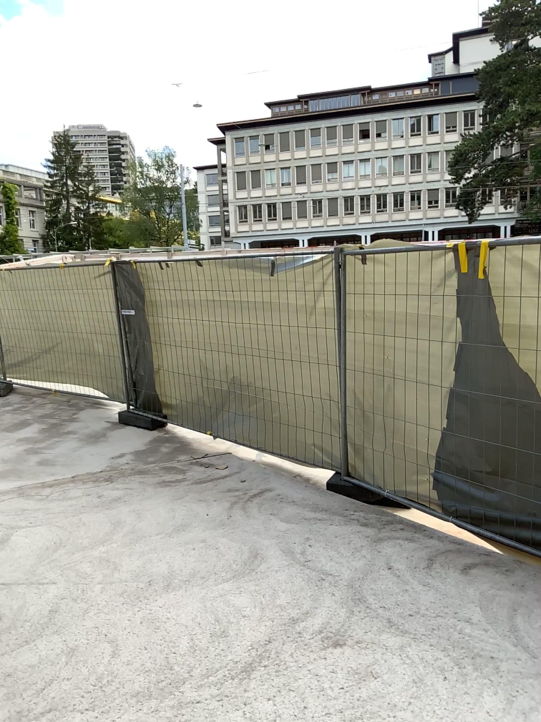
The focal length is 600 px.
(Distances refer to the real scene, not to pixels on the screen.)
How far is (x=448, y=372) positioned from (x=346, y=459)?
1.23m

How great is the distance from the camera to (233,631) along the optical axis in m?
2.74

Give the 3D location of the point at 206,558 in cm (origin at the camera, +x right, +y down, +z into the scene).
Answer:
(-39, 118, 355)

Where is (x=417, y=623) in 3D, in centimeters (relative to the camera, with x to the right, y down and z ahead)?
(66, 120, 274)

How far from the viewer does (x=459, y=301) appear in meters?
3.75

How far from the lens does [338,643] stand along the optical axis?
2.62 metres

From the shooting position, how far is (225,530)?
13.1ft

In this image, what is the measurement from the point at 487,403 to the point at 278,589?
1.70m

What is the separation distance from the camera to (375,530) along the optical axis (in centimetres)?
387

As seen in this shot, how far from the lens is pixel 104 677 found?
246 centimetres

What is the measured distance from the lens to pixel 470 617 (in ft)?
9.07

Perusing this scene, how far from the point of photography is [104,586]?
128 inches

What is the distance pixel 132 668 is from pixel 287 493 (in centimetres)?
232

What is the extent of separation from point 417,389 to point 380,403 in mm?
373

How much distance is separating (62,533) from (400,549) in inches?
88.9

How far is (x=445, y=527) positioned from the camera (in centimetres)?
389

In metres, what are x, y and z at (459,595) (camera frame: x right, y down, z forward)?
(0.93, 1.17, 2.97)
